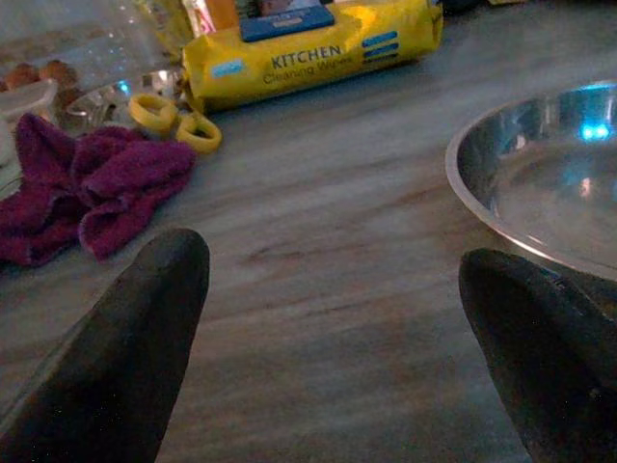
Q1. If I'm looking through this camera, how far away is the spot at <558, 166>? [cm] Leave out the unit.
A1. 17.1

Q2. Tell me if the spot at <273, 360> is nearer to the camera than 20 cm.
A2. Yes.

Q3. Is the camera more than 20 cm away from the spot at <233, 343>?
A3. No.

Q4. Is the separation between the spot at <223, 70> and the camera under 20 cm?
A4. No.

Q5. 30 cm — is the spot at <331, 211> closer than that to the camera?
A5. Yes.

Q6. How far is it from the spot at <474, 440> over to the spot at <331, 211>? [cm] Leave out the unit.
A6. 11.5

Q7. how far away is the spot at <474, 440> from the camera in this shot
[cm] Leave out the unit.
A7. 9.8

